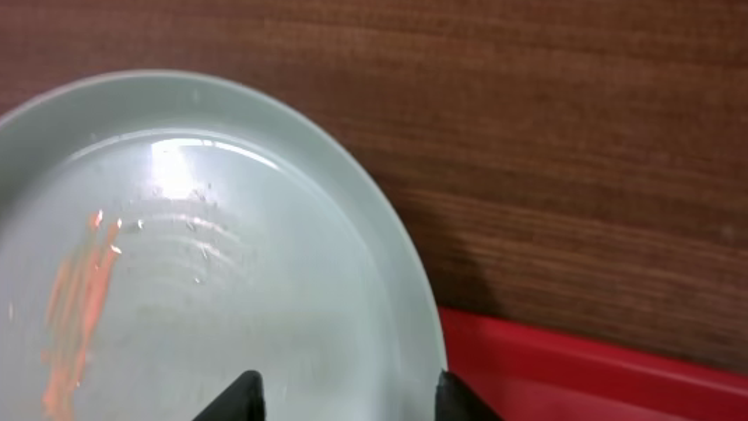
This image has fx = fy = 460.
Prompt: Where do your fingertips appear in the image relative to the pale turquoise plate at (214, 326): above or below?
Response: Below.

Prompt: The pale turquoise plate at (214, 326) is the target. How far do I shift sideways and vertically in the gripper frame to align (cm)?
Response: 4.5 cm left; 2.2 cm down.

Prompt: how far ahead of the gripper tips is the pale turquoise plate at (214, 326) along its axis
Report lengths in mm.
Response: 51 mm.

